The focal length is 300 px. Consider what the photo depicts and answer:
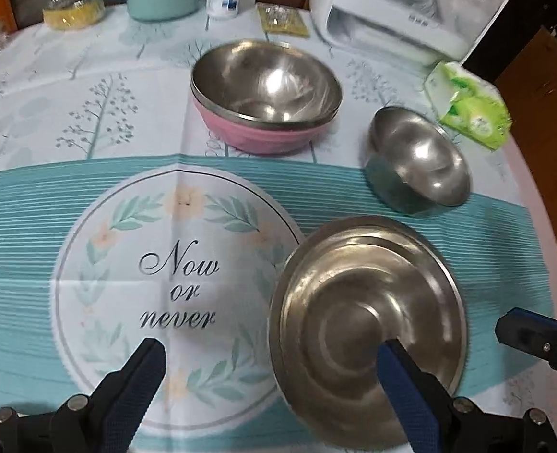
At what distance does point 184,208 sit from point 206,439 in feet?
0.55

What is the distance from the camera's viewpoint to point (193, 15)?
36.2 centimetres

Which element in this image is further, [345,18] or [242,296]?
[345,18]

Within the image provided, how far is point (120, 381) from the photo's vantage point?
0.07 m

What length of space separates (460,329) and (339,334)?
9.3cm

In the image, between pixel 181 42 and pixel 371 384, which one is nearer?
pixel 371 384

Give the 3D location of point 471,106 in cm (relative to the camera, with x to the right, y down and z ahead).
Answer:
(27.7, -18.2, 33.5)

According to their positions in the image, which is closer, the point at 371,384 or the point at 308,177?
the point at 371,384

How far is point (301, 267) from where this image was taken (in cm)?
16.9

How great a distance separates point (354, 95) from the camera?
334mm

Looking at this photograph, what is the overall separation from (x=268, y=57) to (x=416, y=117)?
14.9 centimetres

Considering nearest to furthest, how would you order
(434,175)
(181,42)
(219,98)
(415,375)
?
(415,375), (219,98), (434,175), (181,42)

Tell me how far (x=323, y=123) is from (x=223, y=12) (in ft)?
1.03

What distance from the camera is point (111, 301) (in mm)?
177

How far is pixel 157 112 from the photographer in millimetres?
258

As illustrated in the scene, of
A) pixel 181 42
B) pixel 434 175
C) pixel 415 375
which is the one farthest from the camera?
pixel 181 42

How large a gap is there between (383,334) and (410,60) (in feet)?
1.37

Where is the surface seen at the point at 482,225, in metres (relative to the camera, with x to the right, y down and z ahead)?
(0.246, -0.009, 0.297)

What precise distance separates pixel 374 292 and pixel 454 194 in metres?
0.12

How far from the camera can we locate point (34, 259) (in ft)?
0.57

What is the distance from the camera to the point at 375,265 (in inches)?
8.04

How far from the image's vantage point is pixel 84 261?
0.603 ft

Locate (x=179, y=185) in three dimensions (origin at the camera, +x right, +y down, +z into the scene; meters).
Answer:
(-0.079, -0.034, 0.228)
